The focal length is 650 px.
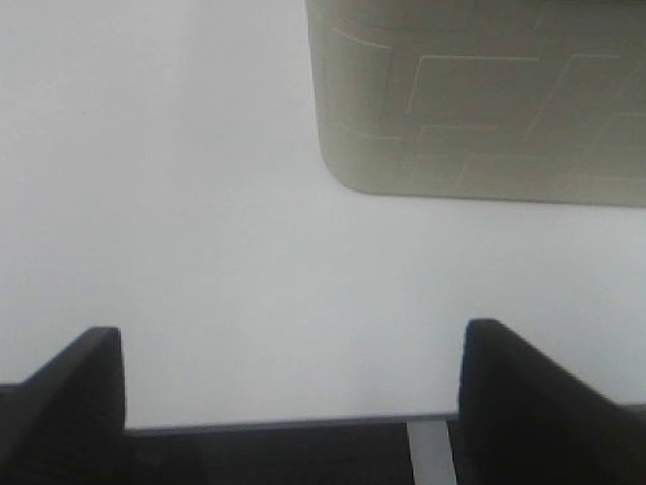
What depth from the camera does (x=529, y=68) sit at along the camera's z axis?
0.870ft

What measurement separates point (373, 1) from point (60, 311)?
232 millimetres

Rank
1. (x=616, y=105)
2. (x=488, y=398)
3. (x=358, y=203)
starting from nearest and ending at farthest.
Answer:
1. (x=488, y=398)
2. (x=616, y=105)
3. (x=358, y=203)

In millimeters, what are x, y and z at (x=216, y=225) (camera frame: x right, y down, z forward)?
(-61, -10, 371)

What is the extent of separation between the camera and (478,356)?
114 mm

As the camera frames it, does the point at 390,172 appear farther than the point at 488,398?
Yes

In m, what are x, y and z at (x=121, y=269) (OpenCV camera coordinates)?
(-0.112, 0.015, 0.359)

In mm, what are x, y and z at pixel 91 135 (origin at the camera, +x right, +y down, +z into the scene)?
(-144, -66, 397)

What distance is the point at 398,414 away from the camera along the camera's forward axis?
32.8cm

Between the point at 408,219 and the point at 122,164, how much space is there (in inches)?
6.87

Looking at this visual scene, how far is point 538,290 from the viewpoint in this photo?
357 mm

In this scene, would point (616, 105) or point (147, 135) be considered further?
point (147, 135)

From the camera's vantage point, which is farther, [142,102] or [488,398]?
[142,102]

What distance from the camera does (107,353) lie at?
108 mm

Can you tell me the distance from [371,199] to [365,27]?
0.14 meters

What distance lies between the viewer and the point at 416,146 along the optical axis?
326mm

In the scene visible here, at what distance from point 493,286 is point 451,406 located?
69mm

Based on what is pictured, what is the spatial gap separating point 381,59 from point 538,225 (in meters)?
0.16

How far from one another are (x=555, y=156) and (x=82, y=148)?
271 millimetres

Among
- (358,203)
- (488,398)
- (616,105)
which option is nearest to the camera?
(488,398)

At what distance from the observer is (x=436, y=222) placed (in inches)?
14.73

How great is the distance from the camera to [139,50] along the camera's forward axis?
0.43m

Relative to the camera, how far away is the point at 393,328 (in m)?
0.35
